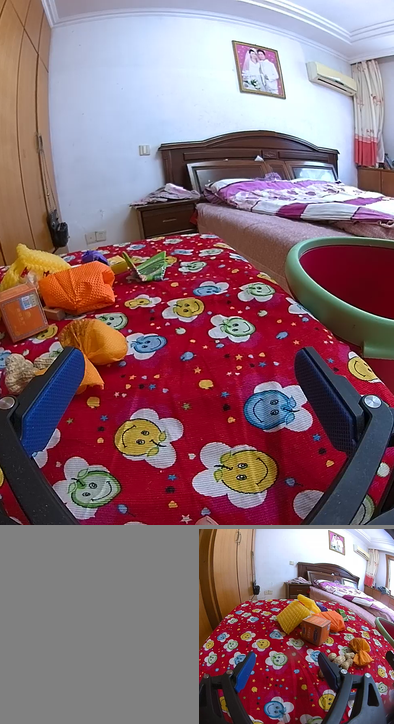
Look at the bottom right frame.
1. What's the depth to the orange box seen at (316, 631)?
Depth: 0.173 m.
2. What's the camera depth reading for the spot at (284, 691)?
0.103 m from the camera.
3. Depth to the red smiley-flower cloth seen at (261, 622), please.
Maybe 0.256 m.
4. Tell me the distance between the orange box seen at (316, 631) and the wooden wardrobe seen at (228, 566).
That's roughly 0.656 m.
5. how far away is the wooden wardrobe seen at (228, 566) from the camera in this shot
Close to 0.381 m.
